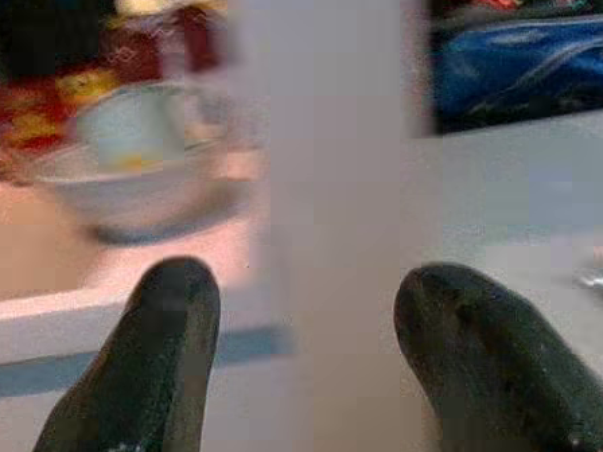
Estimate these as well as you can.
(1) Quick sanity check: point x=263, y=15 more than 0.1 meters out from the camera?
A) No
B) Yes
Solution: B) Yes
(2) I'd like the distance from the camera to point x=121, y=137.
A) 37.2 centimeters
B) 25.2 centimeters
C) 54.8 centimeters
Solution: A) 37.2 centimeters
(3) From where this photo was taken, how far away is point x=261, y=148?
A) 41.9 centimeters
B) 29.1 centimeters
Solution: B) 29.1 centimeters
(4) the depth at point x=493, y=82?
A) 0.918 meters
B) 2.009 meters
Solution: A) 0.918 meters
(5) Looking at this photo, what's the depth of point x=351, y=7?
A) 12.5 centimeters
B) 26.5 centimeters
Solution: B) 26.5 centimeters
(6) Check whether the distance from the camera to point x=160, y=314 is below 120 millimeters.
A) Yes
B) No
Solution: A) Yes
